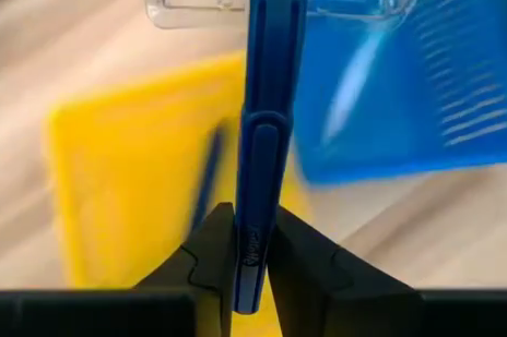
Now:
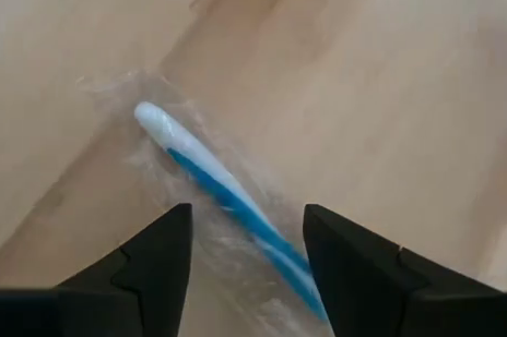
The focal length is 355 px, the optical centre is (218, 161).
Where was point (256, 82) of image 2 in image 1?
out of view
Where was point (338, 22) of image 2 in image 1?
out of view
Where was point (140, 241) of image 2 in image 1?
on the gripper
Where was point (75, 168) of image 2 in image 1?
out of view
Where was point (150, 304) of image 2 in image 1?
on the gripper
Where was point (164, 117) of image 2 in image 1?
out of view
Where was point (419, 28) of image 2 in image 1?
out of view
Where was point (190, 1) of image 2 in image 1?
out of view
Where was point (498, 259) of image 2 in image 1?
out of view
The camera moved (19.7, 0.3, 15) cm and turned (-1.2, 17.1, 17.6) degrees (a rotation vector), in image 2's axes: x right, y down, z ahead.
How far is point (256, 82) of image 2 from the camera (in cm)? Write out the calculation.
Same point in image 1: out of view, so can't triangulate
Depth by eye ≈ 12.4 cm
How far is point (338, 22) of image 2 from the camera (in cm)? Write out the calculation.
Same point in image 1: out of view, so can't triangulate
Depth by eye ≈ 13.5 cm
